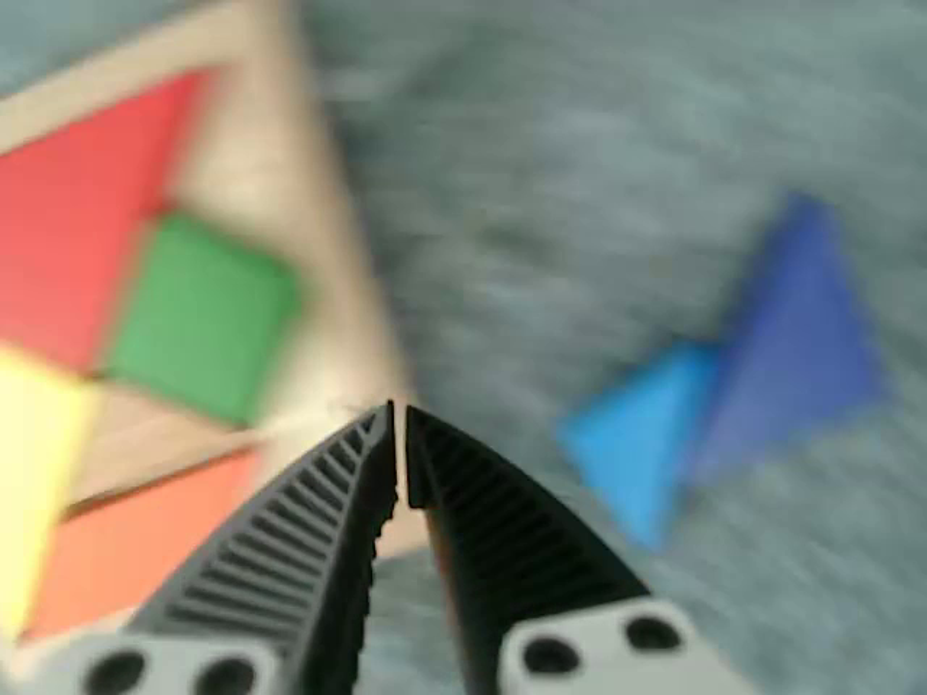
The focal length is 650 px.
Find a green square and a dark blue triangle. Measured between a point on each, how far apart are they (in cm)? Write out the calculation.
Green square: pixel (203, 319), depth ≈ 13.9 cm
Dark blue triangle: pixel (790, 349), depth ≈ 13.3 cm
Offset across the image ≈ 12.1 cm
Depth offset = 13.9 − 13.3 = 0.6 cm
Straight-line distance = √(offset across the image² + depth offset²) = √(12.1² + 0.6²) = 12.1 cm
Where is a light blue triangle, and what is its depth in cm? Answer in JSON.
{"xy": [643, 442], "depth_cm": 13.8}
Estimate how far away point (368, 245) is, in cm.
14.1
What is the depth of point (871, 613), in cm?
15.3
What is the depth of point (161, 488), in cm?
14.7
